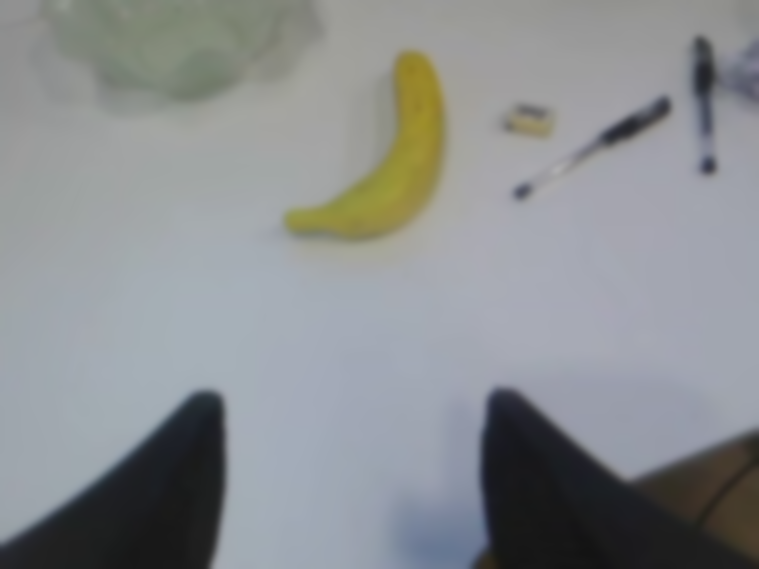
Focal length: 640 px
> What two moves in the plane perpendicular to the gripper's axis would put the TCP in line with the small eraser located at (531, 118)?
Needs 13.5 centimeters right and 0.3 centimeters up to point at the small eraser located at (531, 118).
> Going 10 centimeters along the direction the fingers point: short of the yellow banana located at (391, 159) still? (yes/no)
Yes.
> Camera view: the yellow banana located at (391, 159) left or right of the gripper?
Pretty sure it's right.
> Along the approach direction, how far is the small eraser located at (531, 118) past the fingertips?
The small eraser located at (531, 118): 38.5 centimeters.
